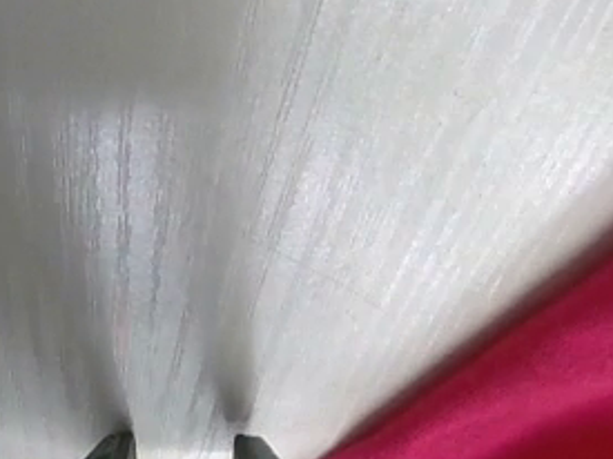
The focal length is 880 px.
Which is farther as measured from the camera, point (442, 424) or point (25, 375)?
point (442, 424)

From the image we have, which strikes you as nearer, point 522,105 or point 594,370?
point 522,105

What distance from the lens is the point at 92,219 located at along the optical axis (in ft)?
0.326

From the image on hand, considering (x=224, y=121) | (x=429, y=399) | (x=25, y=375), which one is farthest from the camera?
(x=429, y=399)

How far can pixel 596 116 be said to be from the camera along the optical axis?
0.341 feet

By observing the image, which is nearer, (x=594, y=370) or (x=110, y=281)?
(x=110, y=281)

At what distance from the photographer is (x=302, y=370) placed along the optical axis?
129mm

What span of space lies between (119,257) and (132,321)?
0.013m

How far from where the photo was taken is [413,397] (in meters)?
0.141

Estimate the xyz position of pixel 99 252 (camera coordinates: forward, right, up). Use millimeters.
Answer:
(103, -25, -3)

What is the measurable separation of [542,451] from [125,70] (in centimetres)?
9.6

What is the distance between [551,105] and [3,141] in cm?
5.9

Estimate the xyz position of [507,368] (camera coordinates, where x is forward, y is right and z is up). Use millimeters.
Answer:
(133, 29, -21)

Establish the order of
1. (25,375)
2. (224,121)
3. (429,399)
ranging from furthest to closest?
(429,399) > (25,375) > (224,121)

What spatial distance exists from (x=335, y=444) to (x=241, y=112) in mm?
74

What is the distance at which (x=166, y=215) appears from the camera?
0.331 ft

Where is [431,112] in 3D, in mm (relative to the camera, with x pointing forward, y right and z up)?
(99, 13, 12)

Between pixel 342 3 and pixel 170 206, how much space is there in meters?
0.030

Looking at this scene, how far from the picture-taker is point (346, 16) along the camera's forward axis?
8.7 cm

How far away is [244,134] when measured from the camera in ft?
0.312

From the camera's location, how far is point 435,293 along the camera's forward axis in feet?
0.400

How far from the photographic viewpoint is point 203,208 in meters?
0.102
